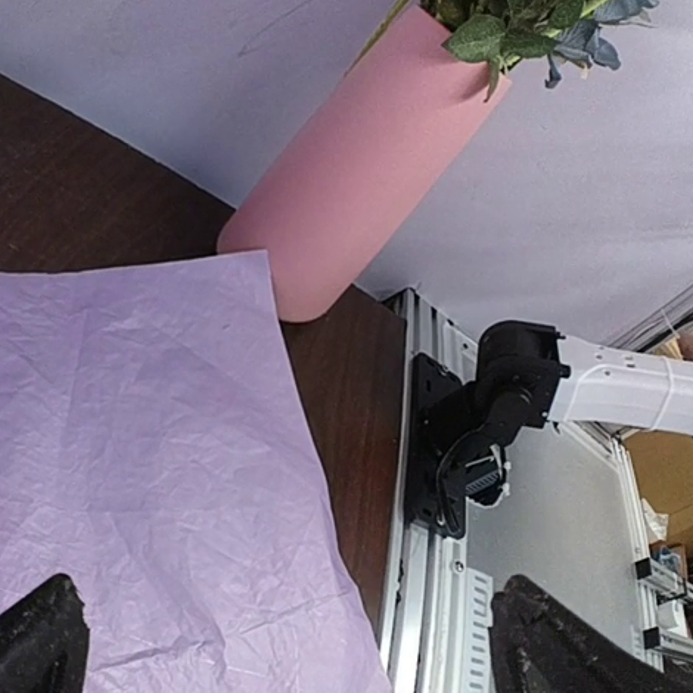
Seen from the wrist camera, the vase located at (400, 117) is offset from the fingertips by 7.1 cm to the right.
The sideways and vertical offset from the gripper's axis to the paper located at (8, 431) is 16.5 cm to the left and 6.2 cm down.
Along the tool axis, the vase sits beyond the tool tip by 26.5 cm.
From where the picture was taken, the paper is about 26.0 cm away.
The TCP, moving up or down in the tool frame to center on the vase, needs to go 10.6 cm up.
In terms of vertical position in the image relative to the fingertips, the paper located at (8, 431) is further up.
